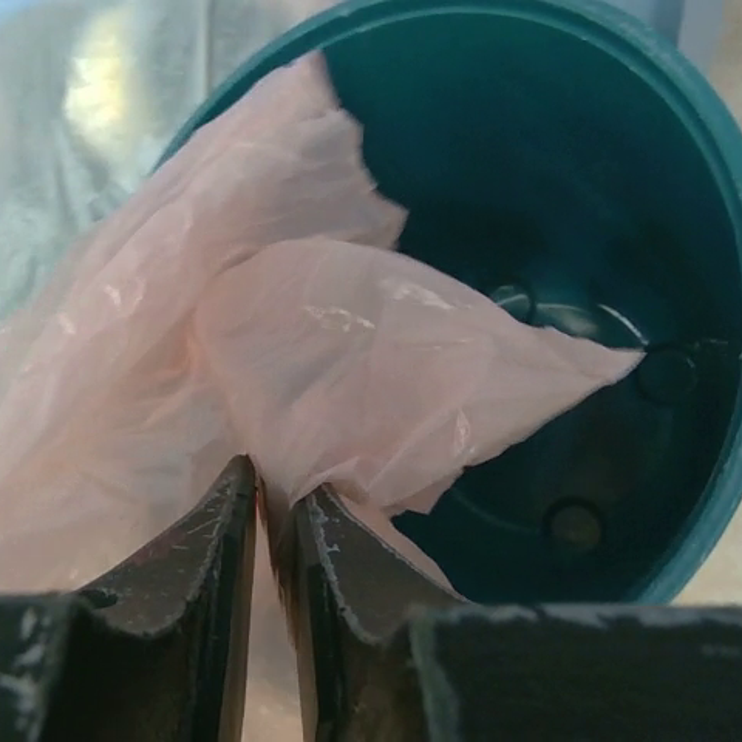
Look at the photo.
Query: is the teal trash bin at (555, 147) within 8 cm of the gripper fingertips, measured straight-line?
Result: no
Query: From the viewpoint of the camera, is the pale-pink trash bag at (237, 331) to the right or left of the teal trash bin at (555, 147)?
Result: left
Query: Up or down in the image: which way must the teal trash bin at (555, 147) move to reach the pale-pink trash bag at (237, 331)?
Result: down
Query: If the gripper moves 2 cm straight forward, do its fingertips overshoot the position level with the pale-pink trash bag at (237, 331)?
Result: no
